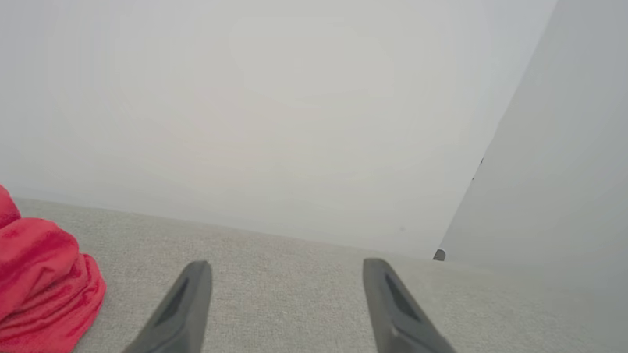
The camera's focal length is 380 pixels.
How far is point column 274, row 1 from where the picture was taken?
57.9 centimetres
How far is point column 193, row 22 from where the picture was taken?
56.7 centimetres
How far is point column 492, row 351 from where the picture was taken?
33.9 centimetres
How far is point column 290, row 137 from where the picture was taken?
66.6 centimetres
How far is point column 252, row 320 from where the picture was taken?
29.6 centimetres
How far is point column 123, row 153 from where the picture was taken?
61.6 centimetres
